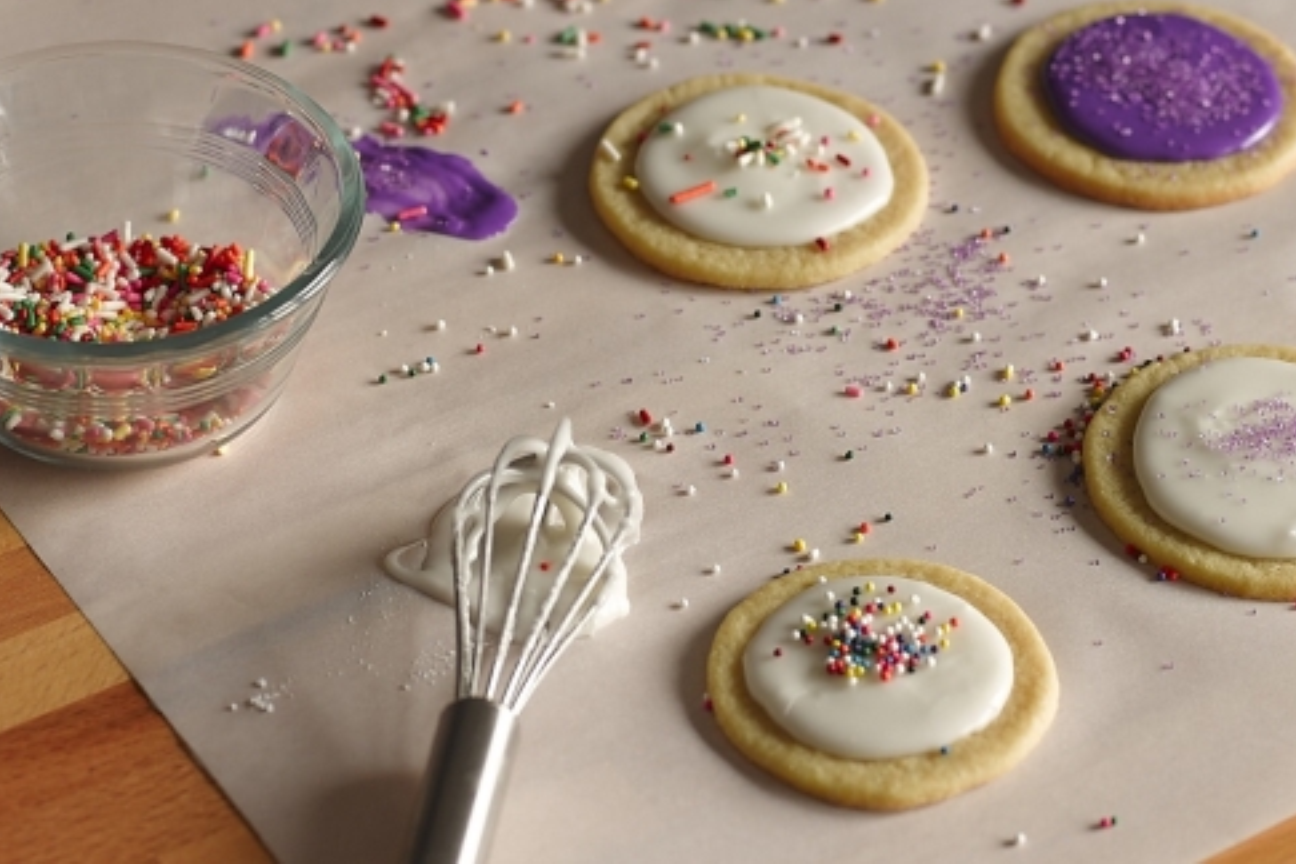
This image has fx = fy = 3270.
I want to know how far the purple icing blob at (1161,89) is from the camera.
Its depth is about 69.0 centimetres.
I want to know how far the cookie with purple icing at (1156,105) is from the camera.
Its depth is about 68.7 centimetres.
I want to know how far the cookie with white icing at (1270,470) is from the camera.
Its depth is about 61.1 centimetres.
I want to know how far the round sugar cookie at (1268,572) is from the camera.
Its depth is about 60.0 centimetres.
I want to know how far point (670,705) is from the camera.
Its depth is about 58.1 centimetres.
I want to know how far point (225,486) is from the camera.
Its depth is about 61.4 centimetres.
